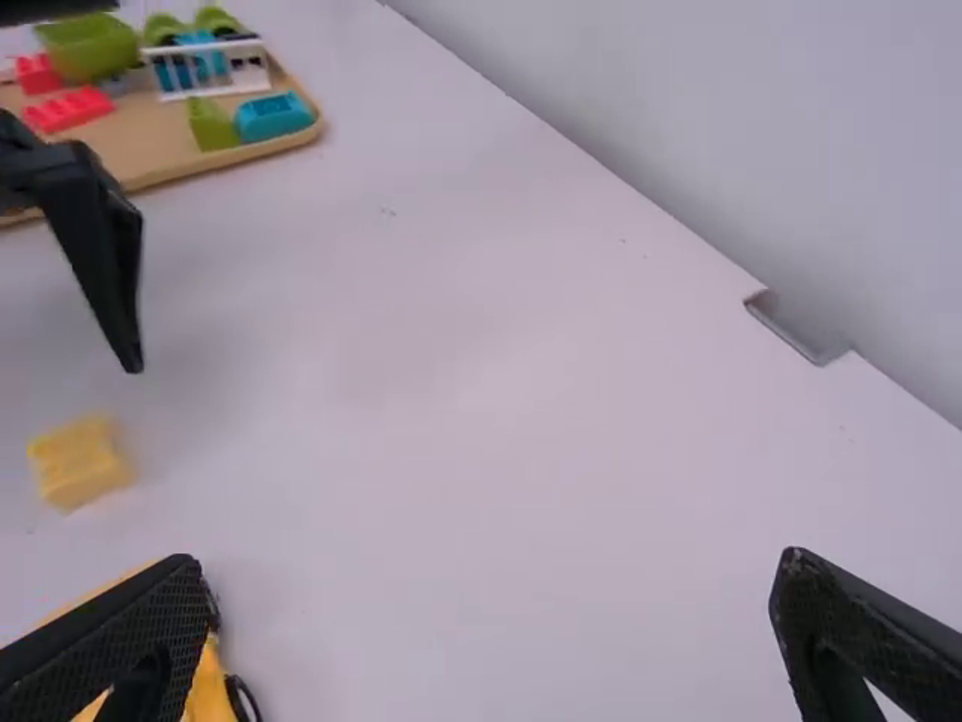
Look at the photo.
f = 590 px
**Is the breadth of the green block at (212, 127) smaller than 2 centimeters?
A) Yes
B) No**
B

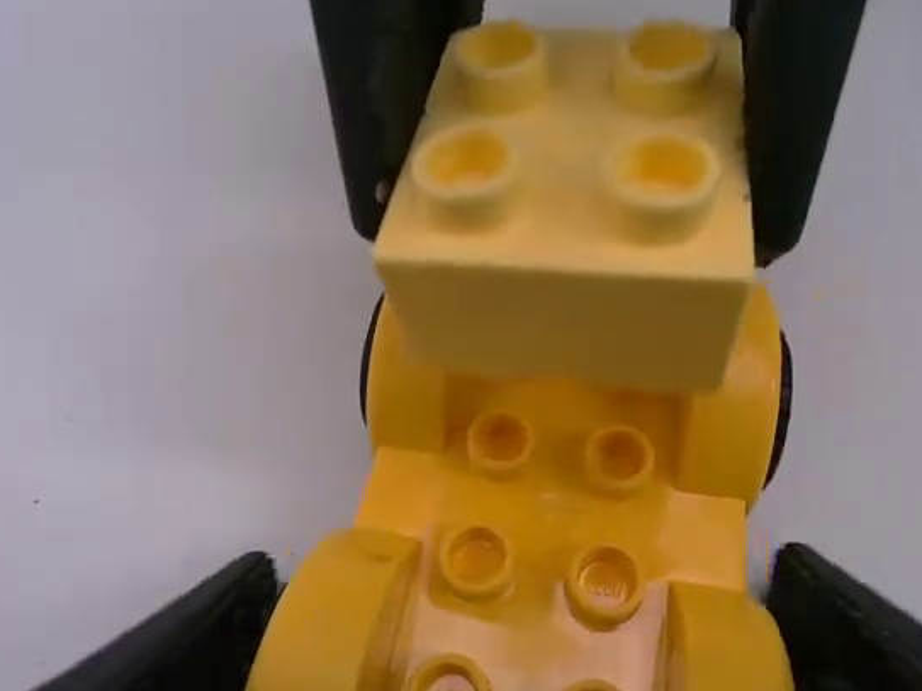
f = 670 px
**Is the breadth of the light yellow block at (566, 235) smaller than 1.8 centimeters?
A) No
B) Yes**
A

